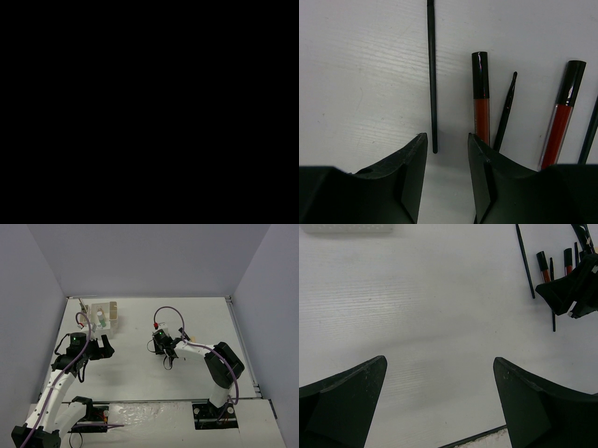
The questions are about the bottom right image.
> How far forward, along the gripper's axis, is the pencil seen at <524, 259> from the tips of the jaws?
10.8 inches.
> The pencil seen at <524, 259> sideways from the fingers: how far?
Right: 6.4 inches.
